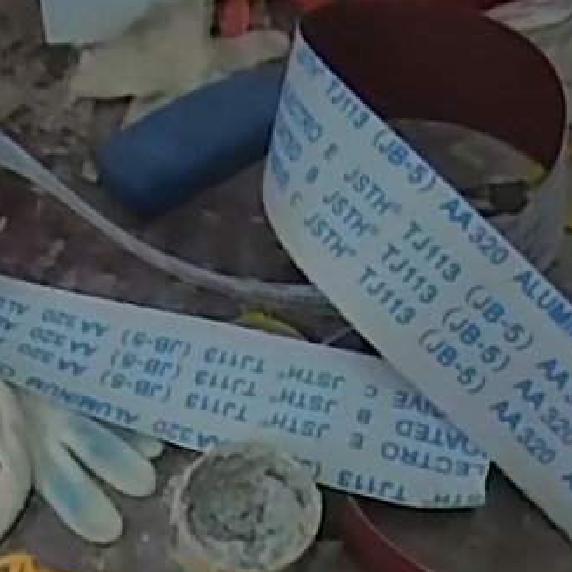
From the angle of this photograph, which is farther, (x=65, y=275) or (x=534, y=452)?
(x=65, y=275)

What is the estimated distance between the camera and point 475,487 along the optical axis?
605 millimetres

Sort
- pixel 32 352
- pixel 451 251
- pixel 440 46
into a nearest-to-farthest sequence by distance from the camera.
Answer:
pixel 451 251
pixel 32 352
pixel 440 46

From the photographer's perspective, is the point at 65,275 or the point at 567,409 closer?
the point at 567,409

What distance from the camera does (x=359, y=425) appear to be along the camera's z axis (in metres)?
0.642

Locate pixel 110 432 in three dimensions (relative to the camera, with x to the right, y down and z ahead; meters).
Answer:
(-0.107, 0.089, 0.643)

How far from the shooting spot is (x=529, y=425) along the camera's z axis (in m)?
0.625

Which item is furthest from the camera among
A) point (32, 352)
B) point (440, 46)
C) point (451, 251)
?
point (440, 46)

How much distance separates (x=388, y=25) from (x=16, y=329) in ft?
1.075

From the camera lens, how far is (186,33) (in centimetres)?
84.4

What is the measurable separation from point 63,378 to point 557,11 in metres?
0.502

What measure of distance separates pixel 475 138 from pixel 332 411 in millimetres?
282

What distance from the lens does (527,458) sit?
628 mm

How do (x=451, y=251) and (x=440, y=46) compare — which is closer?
(x=451, y=251)

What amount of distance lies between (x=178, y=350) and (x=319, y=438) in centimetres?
11.0

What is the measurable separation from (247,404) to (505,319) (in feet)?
0.525

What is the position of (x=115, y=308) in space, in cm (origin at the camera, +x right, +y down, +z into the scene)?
(-11.3, 1.5, 69.9)

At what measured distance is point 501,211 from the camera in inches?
30.39

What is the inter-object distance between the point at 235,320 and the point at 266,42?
0.280 metres

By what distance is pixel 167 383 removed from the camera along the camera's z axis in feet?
2.180

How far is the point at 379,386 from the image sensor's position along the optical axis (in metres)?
0.654

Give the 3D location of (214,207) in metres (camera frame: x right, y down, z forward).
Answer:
(-0.051, -0.056, 0.760)

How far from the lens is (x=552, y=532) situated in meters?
0.644
